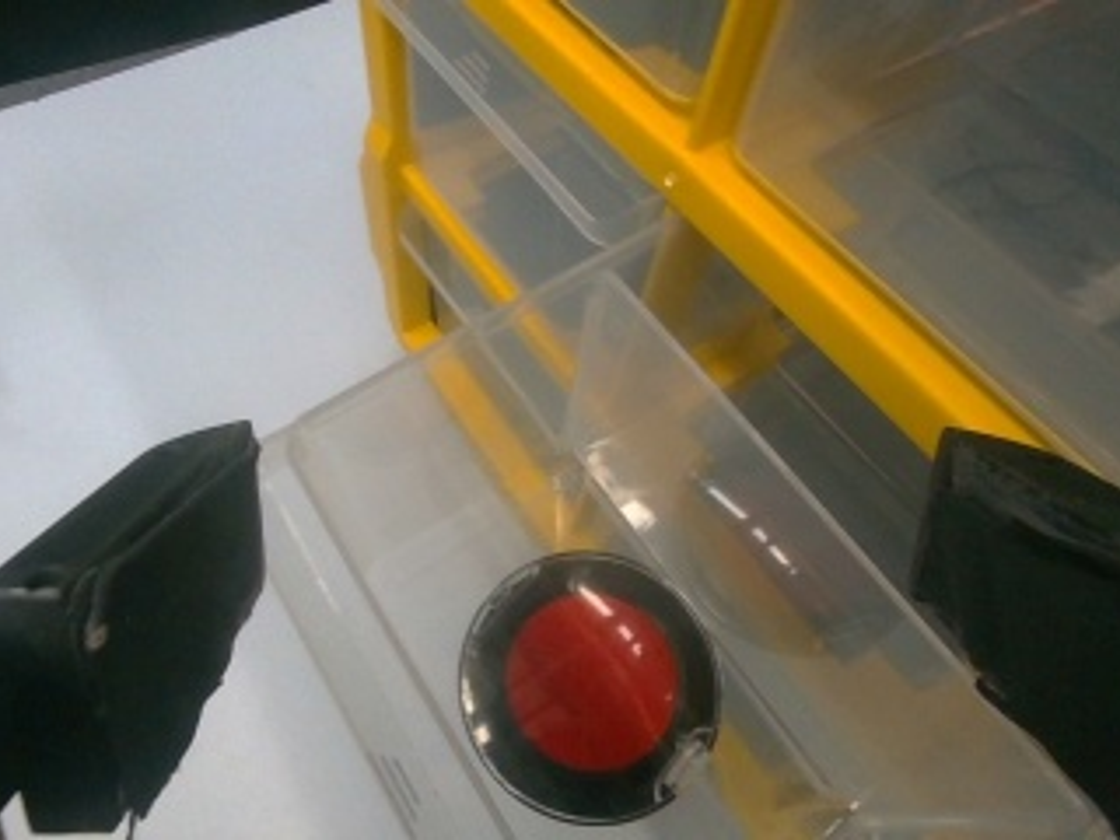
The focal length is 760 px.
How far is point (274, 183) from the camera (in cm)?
43.0
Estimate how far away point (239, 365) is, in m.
0.369
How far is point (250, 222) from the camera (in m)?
0.415
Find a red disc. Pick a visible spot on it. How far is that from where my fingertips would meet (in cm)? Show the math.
Where the fingertips would meet: at (570, 463), depth: about 11.2 cm
Red disc: at (589, 663), depth: about 17.9 cm
Ahead = object depth - fingertip depth = 17.9 - 11.2 = 6.7 cm
Right of the fingertips: about 1.0 cm
Down from the fingertips: about 5.1 cm
Straight-line distance = sqrt(ahead^2 + right^2 + down^2) = sqrt(6.7^2 + 1.0^2 + 5.1^2) = 8.5 cm
